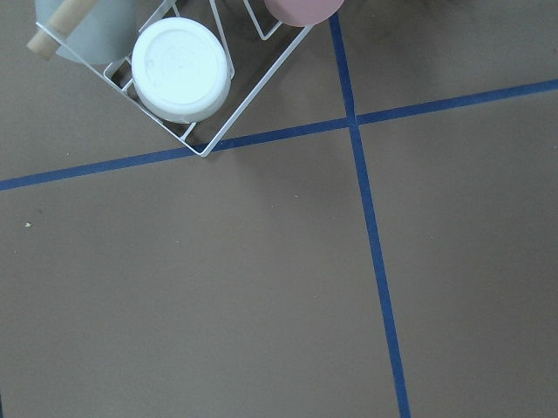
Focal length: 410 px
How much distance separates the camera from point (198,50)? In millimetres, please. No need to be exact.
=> 250 mm
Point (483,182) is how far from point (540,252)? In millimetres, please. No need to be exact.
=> 87 mm
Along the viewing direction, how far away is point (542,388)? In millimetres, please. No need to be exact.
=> 386 mm
